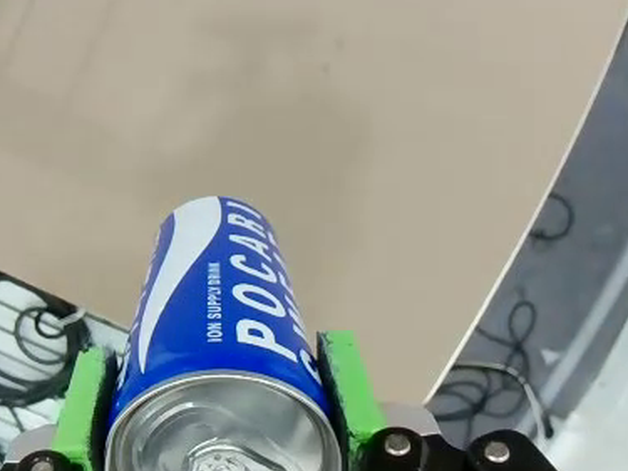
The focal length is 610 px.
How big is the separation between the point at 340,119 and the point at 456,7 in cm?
13.3

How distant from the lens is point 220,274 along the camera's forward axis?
5.75 inches

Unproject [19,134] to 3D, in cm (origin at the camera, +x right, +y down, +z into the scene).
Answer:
(-22.9, -7.7, 43.1)

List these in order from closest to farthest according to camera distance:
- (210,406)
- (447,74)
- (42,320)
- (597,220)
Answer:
(210,406)
(447,74)
(42,320)
(597,220)

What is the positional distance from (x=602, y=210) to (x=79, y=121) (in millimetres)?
1506

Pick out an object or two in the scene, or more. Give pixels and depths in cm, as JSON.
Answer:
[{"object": "blue can", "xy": [218, 372], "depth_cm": 11.0}]

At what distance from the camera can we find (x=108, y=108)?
17.23 inches

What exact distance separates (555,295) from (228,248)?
5.336 ft

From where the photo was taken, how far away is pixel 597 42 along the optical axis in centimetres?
48.7

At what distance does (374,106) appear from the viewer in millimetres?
471

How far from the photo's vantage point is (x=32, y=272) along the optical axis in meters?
0.46

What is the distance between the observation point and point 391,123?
0.48 m

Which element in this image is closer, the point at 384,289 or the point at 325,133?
the point at 325,133

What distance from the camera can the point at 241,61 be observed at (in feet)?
1.46

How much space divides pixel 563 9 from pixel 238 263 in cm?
44.7

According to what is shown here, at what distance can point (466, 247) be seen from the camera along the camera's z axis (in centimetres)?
51.8

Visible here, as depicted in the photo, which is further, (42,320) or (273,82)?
(42,320)

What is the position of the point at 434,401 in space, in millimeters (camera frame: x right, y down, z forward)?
(338, 459, 1631)
